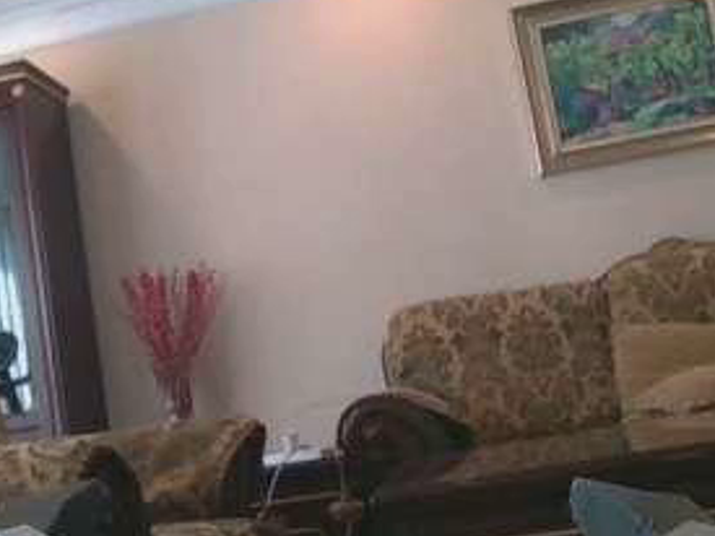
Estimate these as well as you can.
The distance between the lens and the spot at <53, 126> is 3.88 m.
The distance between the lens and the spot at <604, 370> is 3.36 m.
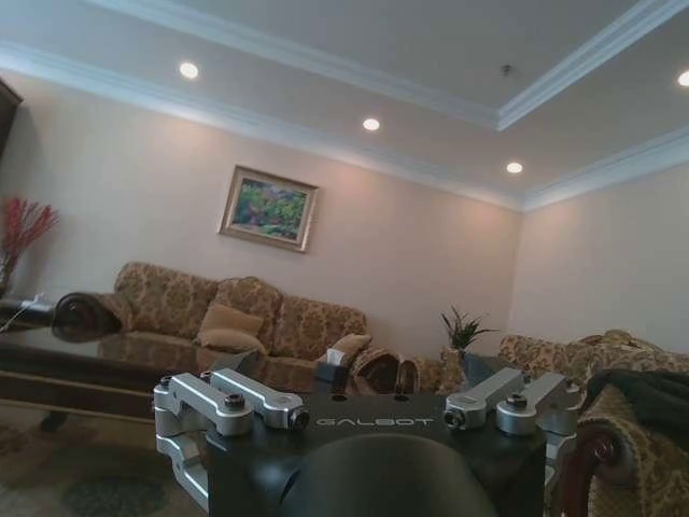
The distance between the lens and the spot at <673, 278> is 2.70 m.
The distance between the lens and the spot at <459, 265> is 4.21 m.
